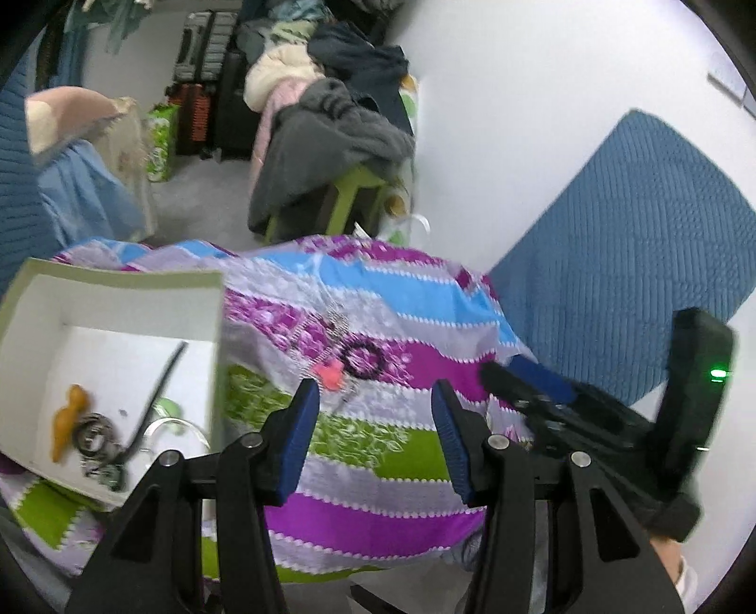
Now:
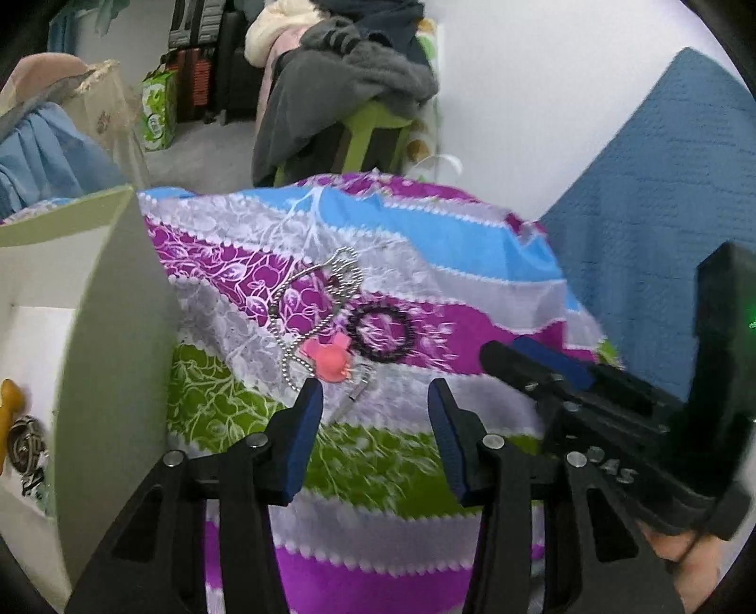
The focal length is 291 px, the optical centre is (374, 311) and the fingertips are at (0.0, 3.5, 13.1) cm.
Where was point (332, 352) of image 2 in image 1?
[331, 372]
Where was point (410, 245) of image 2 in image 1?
[382, 301]
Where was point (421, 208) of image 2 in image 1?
[392, 271]
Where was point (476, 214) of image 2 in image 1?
[433, 274]
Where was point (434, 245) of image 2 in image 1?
[400, 300]
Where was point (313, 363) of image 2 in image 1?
[320, 378]
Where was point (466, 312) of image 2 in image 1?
[421, 347]
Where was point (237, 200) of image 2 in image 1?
[260, 263]
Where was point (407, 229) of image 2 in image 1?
[381, 288]
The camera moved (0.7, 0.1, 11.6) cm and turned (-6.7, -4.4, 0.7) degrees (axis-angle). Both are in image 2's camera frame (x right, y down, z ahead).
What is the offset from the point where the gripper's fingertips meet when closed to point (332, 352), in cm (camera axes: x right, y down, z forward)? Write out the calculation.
Match in image 1: (331, 372)
Lens distortion: small
Corrected for the turn = (331, 372) rotated by (6.7, 4.4, -0.7) degrees = (355, 337)
Shift in x = 355 - 332 = 23 px
Pixels from centre = 355 - 374 = -19 px
Depth = (focal length · move right - pixels from centre · move ahead) / shift = (291 · 0.7 - (-19) · 11.6) / 23 = (203.7 - (-220.4)) / 23 = 424.1 / 23 = 18.4 cm
Right of the camera = (x - centre x) · depth / focal length = (332 - 374) · 18.4 / 291 = -2.7 cm
Down from the camera = (y - centre y) · depth / focal length = (352 - 311) · 18.4 / 291 = 2.6 cm
Offset = (right, down, depth) - fingertips = (-2.7, 2.6, 18.4) - (0.0, 3.5, 13.1) = (-2.7, -0.9, 5.3) cm
Between the fingers? no
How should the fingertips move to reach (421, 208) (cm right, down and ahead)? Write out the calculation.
Match in image 1: (392, 271)
Lens distortion: too large to triangulate
Depth by eye ≈ 29.1 cm
Right of the camera ≈ 4.9 cm
Down from the camera ≈ -10.8 cm
Offset = (right, down, depth) - fingertips = (4.9, -10.8, 29.1) - (0.0, 3.5, 13.1) = (4.9, -14.3, 16.0) cm
Between the fingers? no
